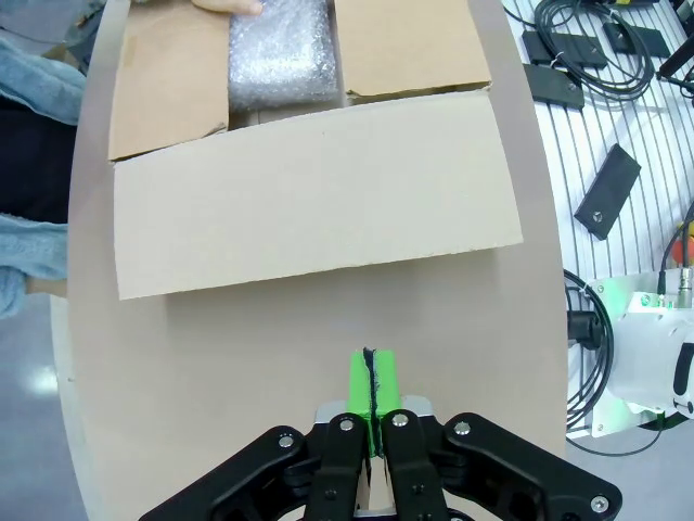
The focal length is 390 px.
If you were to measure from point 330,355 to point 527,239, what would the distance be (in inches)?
9.15

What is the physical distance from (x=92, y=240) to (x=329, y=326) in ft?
1.056

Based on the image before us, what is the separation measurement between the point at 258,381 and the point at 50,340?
161.3 centimetres

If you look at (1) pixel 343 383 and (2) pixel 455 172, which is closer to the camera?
(2) pixel 455 172

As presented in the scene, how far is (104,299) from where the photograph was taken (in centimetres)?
42.0

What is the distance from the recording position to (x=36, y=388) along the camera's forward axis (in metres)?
1.394

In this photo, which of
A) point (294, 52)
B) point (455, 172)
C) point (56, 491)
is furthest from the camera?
point (56, 491)

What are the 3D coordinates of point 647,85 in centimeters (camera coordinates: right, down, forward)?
(51.3, -30.5, 46.8)

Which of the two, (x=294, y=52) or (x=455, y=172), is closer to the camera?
(x=455, y=172)

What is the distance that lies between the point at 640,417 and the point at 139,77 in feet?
2.586

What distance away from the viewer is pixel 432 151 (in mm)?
281

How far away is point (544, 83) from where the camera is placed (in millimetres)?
507

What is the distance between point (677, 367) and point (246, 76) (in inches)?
21.23

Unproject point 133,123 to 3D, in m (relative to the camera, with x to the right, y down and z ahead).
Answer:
(-0.201, -0.136, 0.319)

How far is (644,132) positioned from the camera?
496 millimetres

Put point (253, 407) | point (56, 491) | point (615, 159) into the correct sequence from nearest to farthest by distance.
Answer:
point (253, 407)
point (615, 159)
point (56, 491)

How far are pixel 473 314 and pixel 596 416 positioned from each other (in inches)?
12.20

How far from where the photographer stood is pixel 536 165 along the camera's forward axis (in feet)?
1.229

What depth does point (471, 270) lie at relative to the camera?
14.76 inches

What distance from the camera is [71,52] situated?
1097mm

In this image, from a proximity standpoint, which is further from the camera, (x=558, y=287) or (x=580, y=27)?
(x=580, y=27)

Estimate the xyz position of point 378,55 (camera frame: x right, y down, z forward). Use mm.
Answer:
(29, -176, 297)

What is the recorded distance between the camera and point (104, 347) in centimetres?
41.6
